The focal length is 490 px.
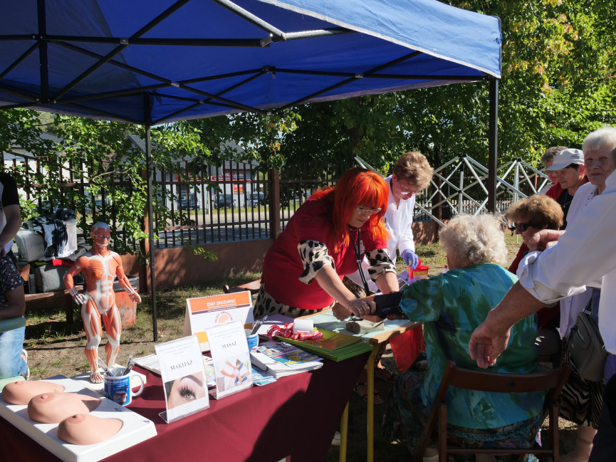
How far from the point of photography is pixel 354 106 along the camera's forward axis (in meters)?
9.28

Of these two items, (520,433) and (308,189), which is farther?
(308,189)

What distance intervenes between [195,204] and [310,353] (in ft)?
18.9

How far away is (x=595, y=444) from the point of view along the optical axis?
132 centimetres

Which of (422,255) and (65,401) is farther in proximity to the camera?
(422,255)

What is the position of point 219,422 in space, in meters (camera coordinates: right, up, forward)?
(-0.31, -0.68, 1.73)

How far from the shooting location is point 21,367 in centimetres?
318

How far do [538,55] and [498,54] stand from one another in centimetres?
719

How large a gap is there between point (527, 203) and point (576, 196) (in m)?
0.48

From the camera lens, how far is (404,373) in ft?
8.94

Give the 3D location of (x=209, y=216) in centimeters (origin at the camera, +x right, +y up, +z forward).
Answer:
(-162, 25, 804)

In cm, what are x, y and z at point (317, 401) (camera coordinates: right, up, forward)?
(4, -75, 216)

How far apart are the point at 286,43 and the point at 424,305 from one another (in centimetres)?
203

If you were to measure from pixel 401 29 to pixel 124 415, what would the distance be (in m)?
2.12

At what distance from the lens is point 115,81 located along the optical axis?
4.21 m

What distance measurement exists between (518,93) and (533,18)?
2197 millimetres

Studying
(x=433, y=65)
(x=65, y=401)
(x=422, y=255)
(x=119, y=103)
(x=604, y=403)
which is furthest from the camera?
(x=422, y=255)

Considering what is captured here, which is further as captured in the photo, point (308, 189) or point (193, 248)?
point (308, 189)

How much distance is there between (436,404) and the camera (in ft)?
7.11

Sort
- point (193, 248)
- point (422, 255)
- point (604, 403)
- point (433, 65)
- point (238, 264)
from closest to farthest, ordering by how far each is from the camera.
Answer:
1. point (604, 403)
2. point (433, 65)
3. point (193, 248)
4. point (238, 264)
5. point (422, 255)

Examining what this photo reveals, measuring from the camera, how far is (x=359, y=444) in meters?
3.11

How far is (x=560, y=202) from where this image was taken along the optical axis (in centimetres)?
407

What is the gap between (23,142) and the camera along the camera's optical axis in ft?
17.7
